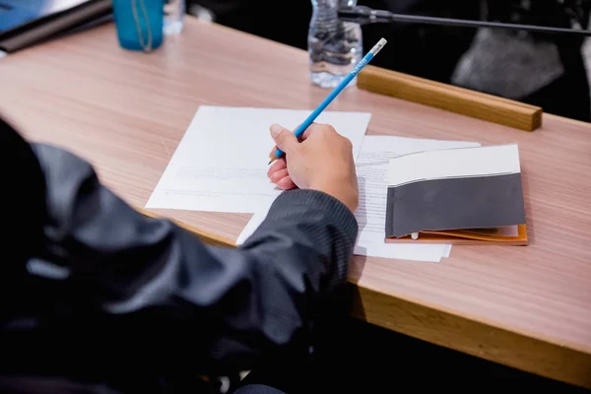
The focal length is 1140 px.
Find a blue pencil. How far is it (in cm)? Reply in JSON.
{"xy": [334, 94], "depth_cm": 131.2}
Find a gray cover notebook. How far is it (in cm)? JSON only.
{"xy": [457, 196], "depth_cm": 124.0}
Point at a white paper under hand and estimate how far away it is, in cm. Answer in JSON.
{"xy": [378, 199], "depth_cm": 128.1}
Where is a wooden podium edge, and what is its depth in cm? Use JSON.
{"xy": [450, 98], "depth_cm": 143.4}
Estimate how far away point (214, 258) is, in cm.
105.1
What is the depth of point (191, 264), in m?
1.029
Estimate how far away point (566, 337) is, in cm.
110.8
